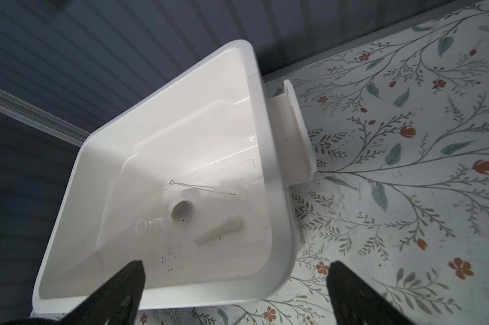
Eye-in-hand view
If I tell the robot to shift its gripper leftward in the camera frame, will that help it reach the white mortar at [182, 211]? Yes.
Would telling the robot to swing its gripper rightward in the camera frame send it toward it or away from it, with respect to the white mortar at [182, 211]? Away from it.
